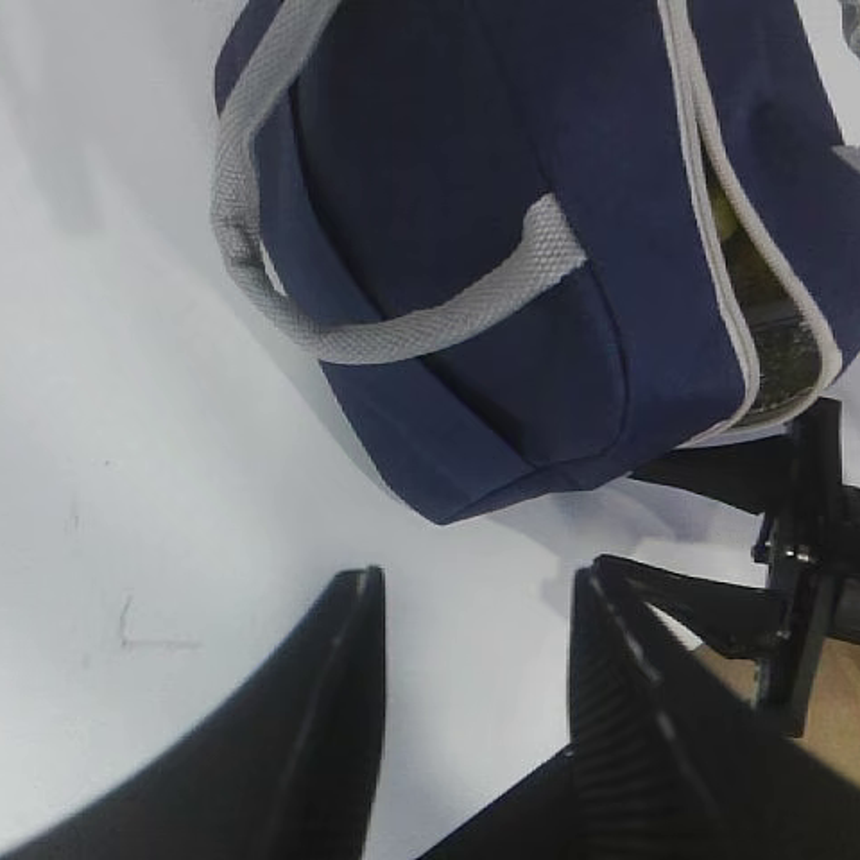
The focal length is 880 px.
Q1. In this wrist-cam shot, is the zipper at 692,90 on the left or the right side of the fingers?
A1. right

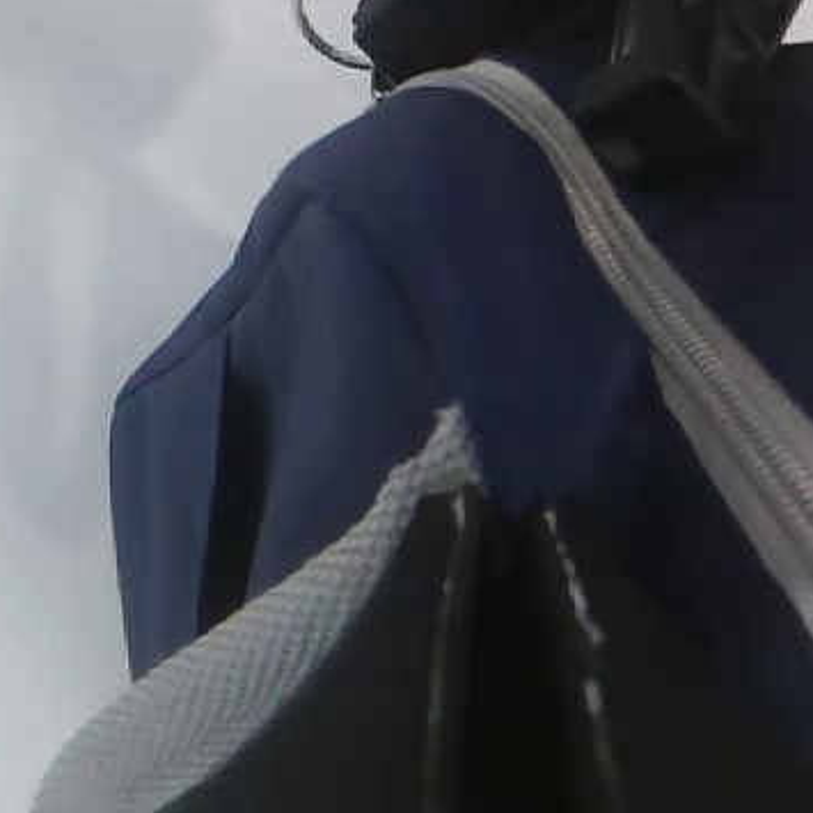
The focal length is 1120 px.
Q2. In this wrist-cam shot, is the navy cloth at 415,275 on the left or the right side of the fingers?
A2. left

